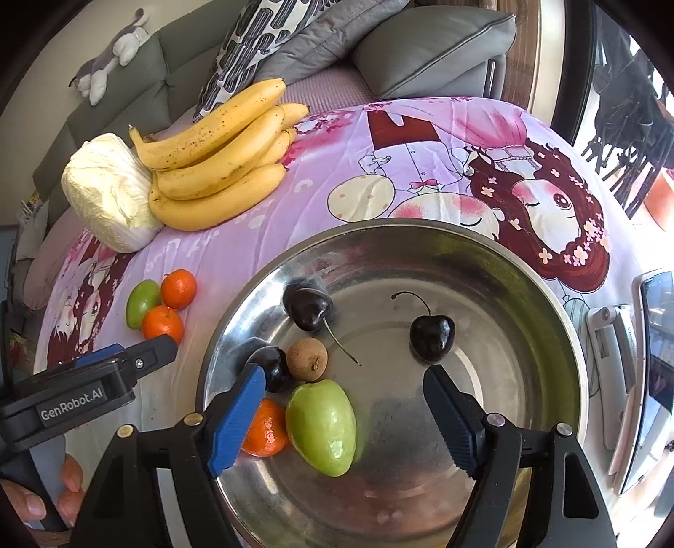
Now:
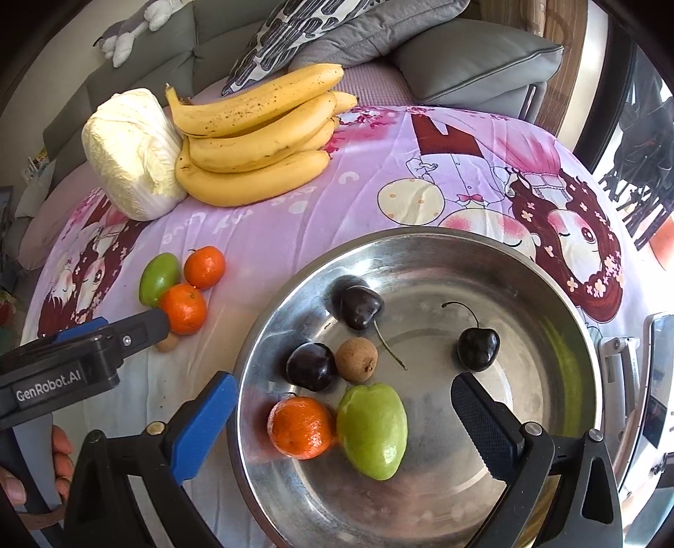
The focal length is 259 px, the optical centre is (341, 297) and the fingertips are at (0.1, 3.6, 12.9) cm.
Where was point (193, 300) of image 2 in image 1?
[169, 319]
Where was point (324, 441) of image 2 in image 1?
[278, 439]
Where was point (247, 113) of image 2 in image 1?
[200, 142]
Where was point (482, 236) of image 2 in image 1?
[430, 220]
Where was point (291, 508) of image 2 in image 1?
[258, 504]
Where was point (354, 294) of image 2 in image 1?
[301, 296]
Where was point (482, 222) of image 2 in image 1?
[435, 206]
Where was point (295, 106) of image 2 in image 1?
[245, 126]
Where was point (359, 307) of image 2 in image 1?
[306, 308]
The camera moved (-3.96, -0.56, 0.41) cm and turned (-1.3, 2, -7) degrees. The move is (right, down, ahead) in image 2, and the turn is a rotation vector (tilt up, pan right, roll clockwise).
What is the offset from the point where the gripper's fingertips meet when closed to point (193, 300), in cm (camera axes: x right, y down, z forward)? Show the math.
In image 1: (169, 319)
Lens distortion: too large to triangulate
Depth by eye ~ 17.2 cm
Right of the camera ~ -11.2 cm
Down from the camera ~ 0.2 cm
Offset = (right, down, depth) - fingertips = (-11.2, 0.2, 17.2) - (0.1, 3.6, 12.9) = (-11.3, -3.4, 4.3) cm
Would closing now pinch that exact spot? no
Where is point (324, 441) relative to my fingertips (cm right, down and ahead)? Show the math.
In image 1: (278, 439)
Lens distortion: too large to triangulate
Depth by eye ~ 12.2 cm
Right of the camera ~ -0.9 cm
Down from the camera ~ 7.7 cm
Offset = (right, down, depth) - fingertips = (-0.9, 7.7, 12.2) - (0.1, 3.6, 12.9) = (-1.0, 4.1, -0.7) cm
Would closing now pinch that exact spot? no
